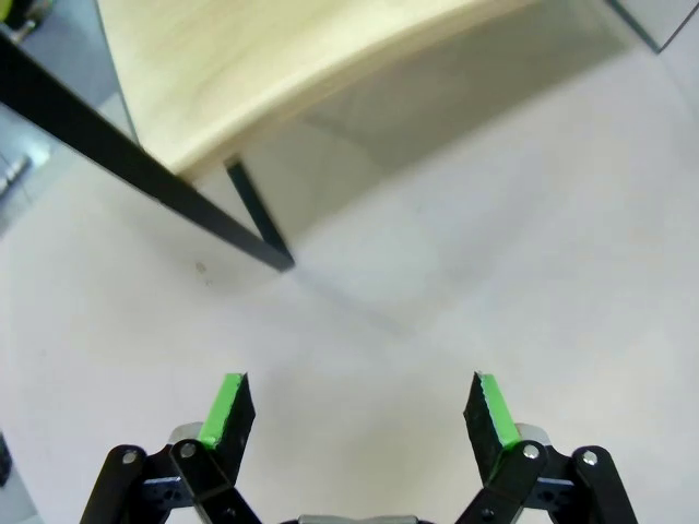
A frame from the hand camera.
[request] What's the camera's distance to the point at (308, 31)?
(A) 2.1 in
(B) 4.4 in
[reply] B
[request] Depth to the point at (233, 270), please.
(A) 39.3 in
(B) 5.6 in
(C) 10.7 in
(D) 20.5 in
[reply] C
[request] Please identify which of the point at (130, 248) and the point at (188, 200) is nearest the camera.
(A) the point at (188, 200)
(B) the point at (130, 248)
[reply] A
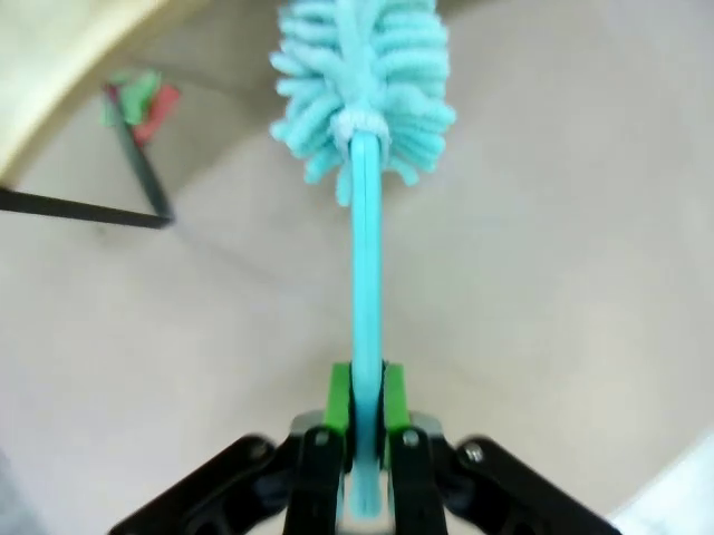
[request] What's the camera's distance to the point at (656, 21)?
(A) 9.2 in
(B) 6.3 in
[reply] A
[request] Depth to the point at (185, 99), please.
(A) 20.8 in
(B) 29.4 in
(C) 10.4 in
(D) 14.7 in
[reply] C
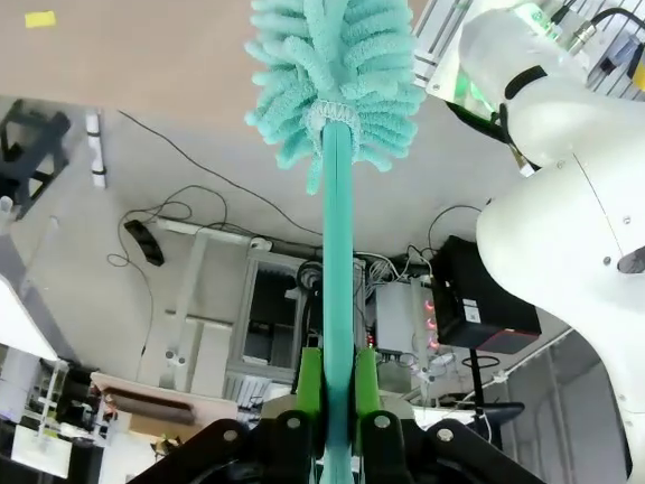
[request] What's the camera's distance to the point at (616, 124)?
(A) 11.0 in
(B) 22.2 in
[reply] A
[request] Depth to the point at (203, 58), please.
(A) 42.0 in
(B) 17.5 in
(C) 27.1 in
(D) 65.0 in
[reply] B
